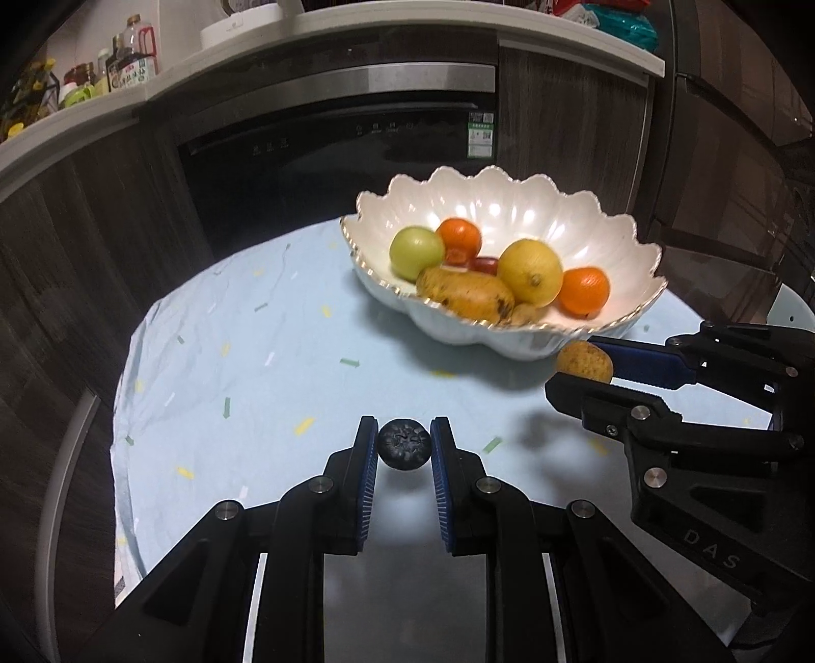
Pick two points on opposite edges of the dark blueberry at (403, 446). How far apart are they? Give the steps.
True size: about 1.9 cm
Opposite edges: (403, 418), (403, 469)
Apparent size = 469 - 418 = 51 px
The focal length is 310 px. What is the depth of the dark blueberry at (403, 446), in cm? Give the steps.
Distance = focal length * true size / apparent size = 310 * 1.9 / 51 = 11.5 cm
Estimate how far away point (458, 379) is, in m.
0.212
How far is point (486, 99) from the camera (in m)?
0.376
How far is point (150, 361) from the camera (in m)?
0.227
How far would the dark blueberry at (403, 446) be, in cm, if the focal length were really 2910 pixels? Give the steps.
Distance = focal length * true size / apparent size = 2910 * 1.9 / 51 = 108.4 cm
